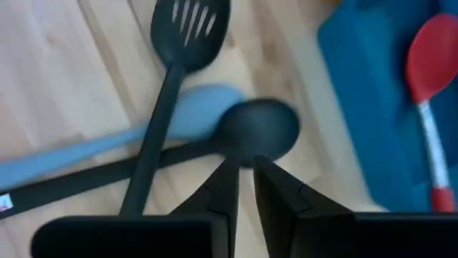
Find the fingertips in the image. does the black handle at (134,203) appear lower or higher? Lower
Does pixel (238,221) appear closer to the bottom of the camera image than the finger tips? Yes
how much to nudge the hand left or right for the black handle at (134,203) 3.7 inches left
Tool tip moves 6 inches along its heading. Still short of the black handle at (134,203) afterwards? No
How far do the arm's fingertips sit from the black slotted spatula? About 7.1 inches
